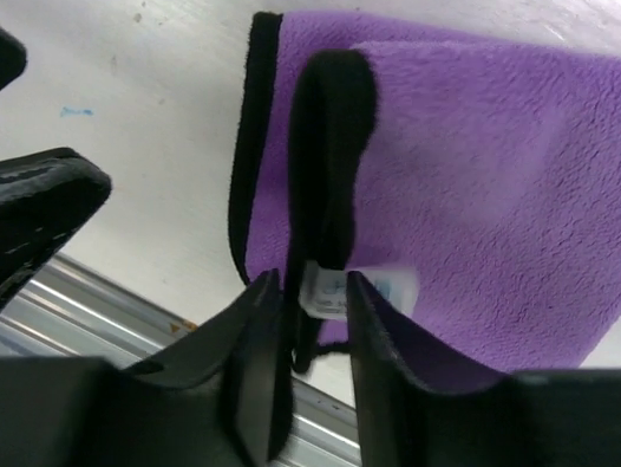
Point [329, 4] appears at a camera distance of 15.6cm.
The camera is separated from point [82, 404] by 3.3cm.
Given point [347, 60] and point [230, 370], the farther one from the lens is point [347, 60].
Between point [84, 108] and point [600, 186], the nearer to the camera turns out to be point [600, 186].
